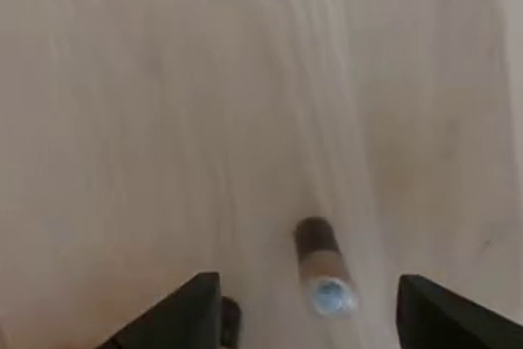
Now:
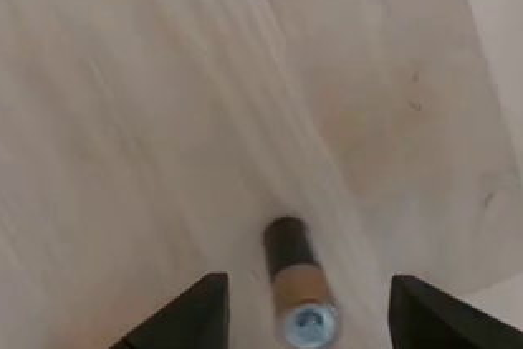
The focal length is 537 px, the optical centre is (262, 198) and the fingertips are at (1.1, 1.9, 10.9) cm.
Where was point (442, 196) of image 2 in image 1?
[452, 231]
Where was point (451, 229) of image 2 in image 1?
[453, 260]
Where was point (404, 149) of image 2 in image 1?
[429, 186]
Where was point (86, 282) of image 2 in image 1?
[140, 237]
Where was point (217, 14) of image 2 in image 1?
[307, 45]
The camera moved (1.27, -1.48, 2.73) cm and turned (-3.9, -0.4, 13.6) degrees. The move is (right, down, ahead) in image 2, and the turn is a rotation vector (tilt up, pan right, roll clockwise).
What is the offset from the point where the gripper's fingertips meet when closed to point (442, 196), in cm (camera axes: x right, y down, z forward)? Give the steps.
Match in image 1: (452, 231)
Lens distortion: small
Corrected for the turn = (452, 231) rotated by (3.9, 0.4, -13.6) degrees = (455, 149)
Shift in y = 149 - 196 = -47 px
Pixels from centre = 149 - 198 = -49 px
Depth = (focal length * move down - pixels from centre * move ahead) / shift = (537 * (-1.48) - (-49) * 2.73) / (-47) = (-794.76 - (-133.77)) / (-47) = -660.99 / (-47) = 14.1 cm
Right of the camera = (x - centre x) * depth / focal length = (442 - 262) * 14.1 / 537 = 4.7 cm
Down from the camera = (y - centre y) * depth / focal length = (196 - 198) * 14.1 / 537 = -0.1 cm
Offset = (right, down, depth) - fingertips = (4.7, -0.1, 14.1) - (1.1, 1.9, 10.9) = (3.6, -2.0, 3.2) cm
Between the fingers? no
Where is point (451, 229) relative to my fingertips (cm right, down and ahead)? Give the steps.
Match in image 1: (453, 260)
Lens distortion: small
Corrected for the turn = (453, 260) rotated by (3.9, 0.4, -13.6) degrees = (462, 177)
Shift in y = 177 - 229 = -52 px
Pixels from centre = 177 - 198 = -21 px
Depth = (focal length * move down - pixels from centre * move ahead) / shift = (537 * (-1.48) - (-21) * 2.73) / (-52) = (-794.76 - (-57.33)) / (-52) = -737.43 / (-52) = 14.2 cm
Right of the camera = (x - centre x) * depth / focal length = (451 - 262) * 14.2 / 537 = 5.0 cm
Down from the camera = (y - centre y) * depth / focal length = (229 - 198) * 14.2 / 537 = 0.8 cm
Offset = (right, down, depth) - fingertips = (5.0, 0.8, 14.2) - (1.1, 1.9, 10.9) = (3.9, -1.1, 3.3) cm
Between the fingers? no
